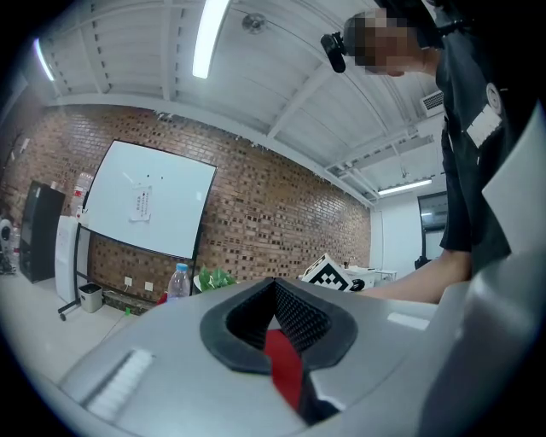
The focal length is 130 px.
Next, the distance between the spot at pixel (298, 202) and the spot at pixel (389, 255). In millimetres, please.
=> 3062
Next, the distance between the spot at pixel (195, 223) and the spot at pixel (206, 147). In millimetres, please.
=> 1058
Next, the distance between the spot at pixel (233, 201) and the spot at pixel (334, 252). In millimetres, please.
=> 2074
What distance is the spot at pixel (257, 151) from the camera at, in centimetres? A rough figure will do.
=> 180
